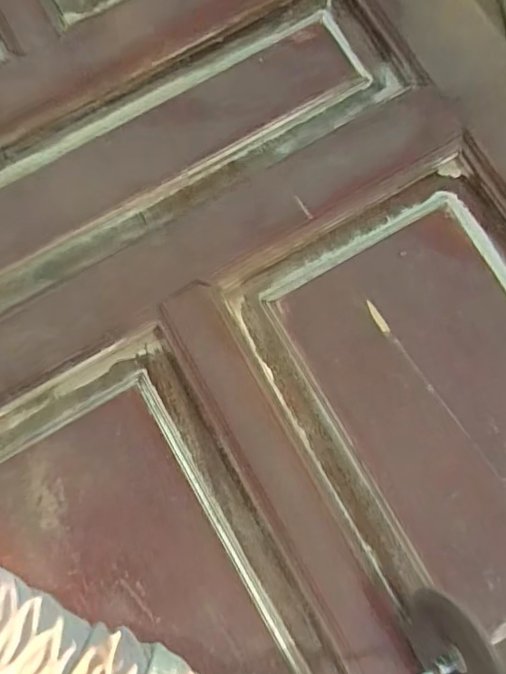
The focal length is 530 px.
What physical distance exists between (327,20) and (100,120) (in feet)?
0.87

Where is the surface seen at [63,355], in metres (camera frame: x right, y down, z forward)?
(-0.180, 0.019, 0.518)

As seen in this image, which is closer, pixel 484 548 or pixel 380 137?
pixel 484 548

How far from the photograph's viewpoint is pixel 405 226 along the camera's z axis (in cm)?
51.4

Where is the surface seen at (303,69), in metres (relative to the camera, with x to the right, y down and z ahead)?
(0.054, -0.282, 0.556)

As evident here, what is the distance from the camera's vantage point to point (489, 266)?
50.1cm

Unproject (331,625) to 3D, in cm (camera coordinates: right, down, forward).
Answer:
(6.9, 25.0, 44.7)

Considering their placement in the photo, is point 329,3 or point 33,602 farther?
point 329,3

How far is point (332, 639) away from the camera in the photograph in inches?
17.54

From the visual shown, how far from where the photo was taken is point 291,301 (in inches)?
19.95

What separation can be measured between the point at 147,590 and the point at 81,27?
579mm

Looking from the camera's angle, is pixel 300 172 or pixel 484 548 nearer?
pixel 484 548

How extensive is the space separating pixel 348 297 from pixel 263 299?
8.2 centimetres

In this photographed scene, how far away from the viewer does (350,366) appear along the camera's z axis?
493mm

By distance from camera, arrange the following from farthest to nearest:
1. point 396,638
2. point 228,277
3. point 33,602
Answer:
point 228,277, point 396,638, point 33,602

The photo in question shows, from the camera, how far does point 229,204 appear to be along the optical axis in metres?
0.53

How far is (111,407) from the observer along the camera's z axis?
0.51 metres

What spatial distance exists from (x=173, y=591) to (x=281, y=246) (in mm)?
335

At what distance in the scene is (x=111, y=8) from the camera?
1.957ft

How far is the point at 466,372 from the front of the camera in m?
0.48

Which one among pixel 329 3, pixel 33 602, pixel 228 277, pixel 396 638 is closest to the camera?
pixel 33 602

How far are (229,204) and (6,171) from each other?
0.24 m

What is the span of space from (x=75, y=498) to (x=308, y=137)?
420mm
